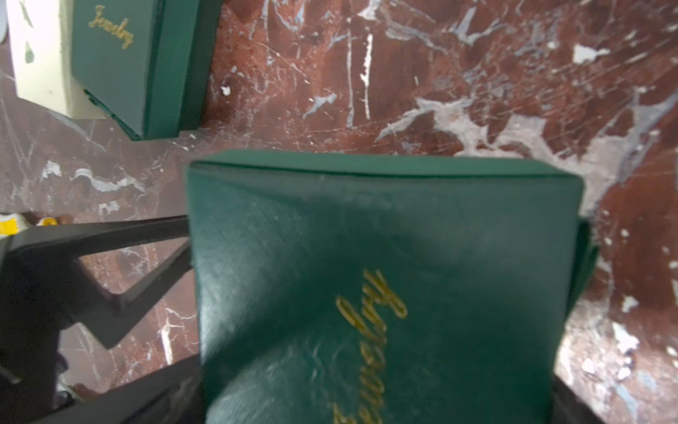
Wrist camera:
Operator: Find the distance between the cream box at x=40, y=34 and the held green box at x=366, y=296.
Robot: The distance is about 11.1 inches.
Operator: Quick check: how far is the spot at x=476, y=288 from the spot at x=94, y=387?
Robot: About 17.9 inches apart.
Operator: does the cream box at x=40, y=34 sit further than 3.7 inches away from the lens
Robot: yes
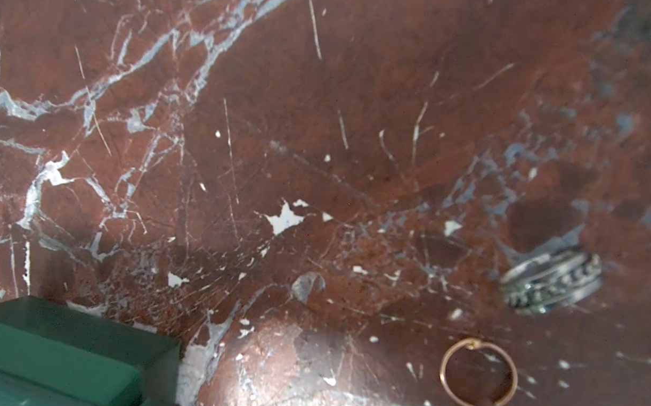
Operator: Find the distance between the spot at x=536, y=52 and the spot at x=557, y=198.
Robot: The distance is about 1.5 inches.
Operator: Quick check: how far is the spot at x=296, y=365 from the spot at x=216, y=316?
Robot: About 1.4 inches apart.
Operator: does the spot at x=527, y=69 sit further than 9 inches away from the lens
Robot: no
